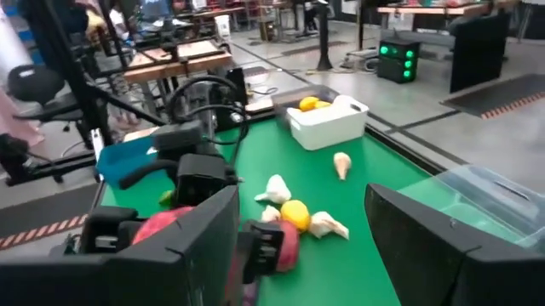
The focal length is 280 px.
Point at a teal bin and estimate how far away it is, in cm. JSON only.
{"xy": [116, 153], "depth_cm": 78.8}
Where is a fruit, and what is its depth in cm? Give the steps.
Position in the image: (294, 211)
Edges: (283, 205), (309, 222)
Apparent span = √((309 − 283)² + (222 − 205)²) = 31 px
Actual span ≈ 5.6 cm
Depth = focal length × actual span ÷ apparent span = 280 × 5.6 ÷ 31 = 50.6 cm
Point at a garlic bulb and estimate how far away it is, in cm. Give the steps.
Position in the image: (324, 224)
Edges: (311, 224), (344, 226)
Apparent span = √((344 − 311)² + (226 − 224)²) = 33 px
Actual span ≈ 6.0 cm
Depth = focal length × actual span ÷ apparent span = 280 × 6.0 ÷ 33 = 50.9 cm
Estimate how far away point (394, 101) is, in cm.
302.9
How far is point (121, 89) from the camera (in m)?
2.18
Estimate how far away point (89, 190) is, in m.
2.26
